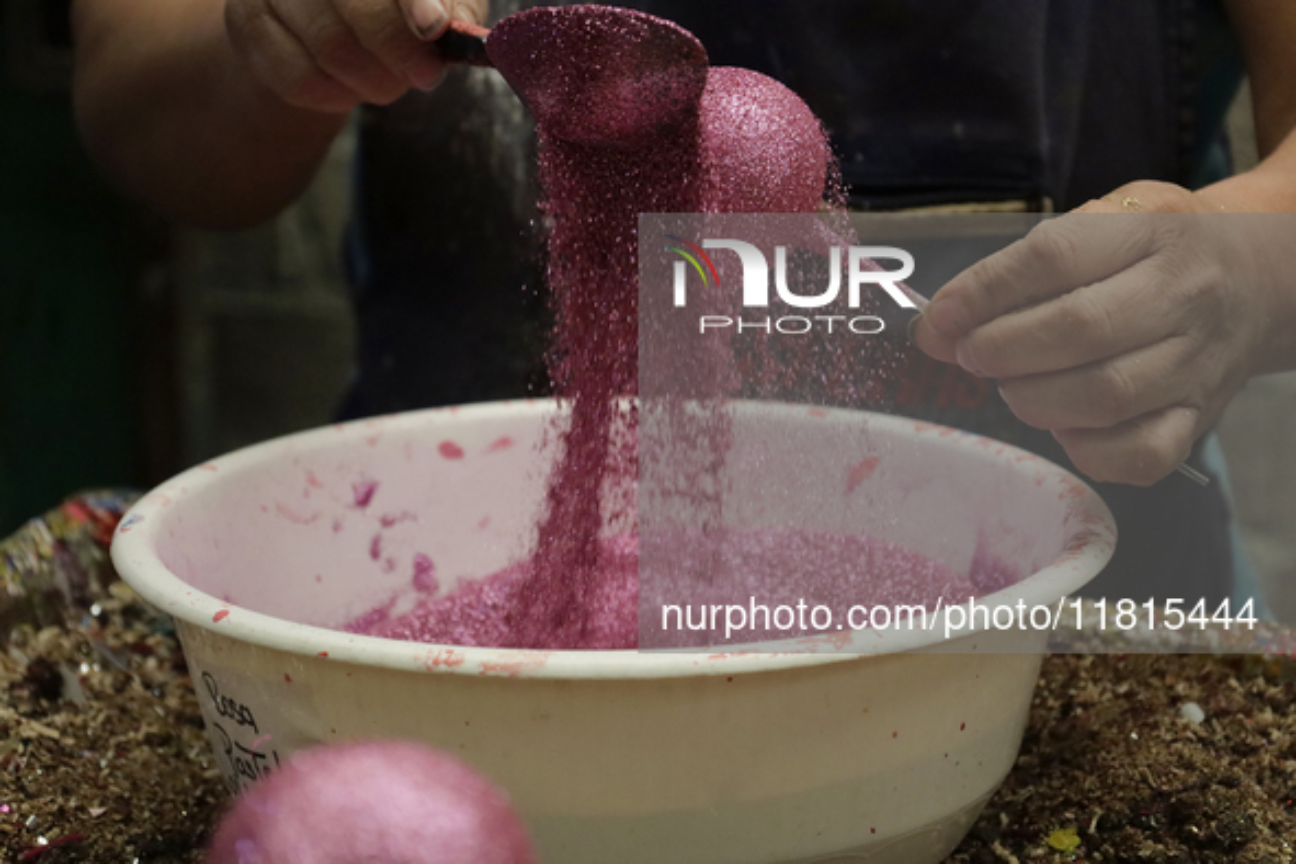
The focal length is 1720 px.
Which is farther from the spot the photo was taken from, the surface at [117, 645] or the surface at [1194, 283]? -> the surface at [117, 645]
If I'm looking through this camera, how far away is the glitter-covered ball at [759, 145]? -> 81.4 cm
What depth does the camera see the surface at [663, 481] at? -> 86.8 cm
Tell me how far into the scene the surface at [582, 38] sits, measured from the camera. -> 76.7 cm
